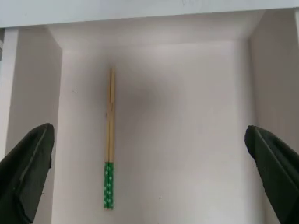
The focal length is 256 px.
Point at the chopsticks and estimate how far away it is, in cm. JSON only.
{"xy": [110, 139], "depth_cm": 40.5}
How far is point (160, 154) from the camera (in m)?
0.399
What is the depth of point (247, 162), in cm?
38.0
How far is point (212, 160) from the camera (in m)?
0.388
